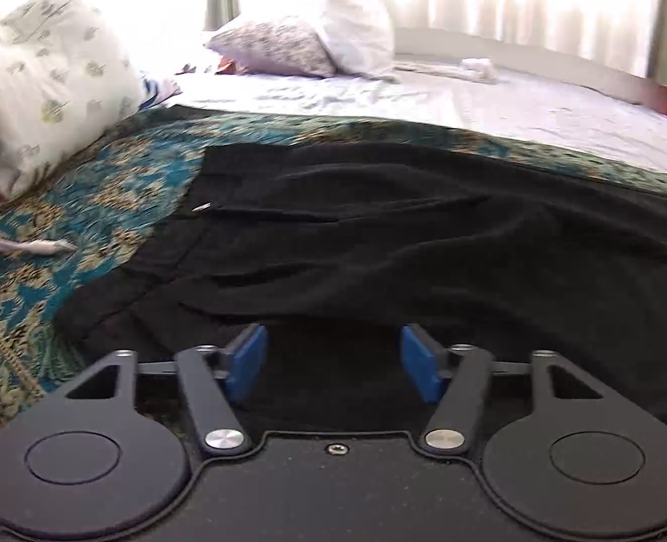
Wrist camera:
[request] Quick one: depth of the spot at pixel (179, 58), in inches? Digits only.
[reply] 51.8
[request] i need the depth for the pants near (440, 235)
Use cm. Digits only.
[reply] 29.8
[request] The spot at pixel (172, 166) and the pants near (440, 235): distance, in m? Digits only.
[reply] 0.373
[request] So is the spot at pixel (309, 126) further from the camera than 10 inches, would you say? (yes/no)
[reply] Yes
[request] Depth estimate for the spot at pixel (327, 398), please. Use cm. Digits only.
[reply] 19.9
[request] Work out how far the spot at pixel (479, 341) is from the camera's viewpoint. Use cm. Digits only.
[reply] 22.1
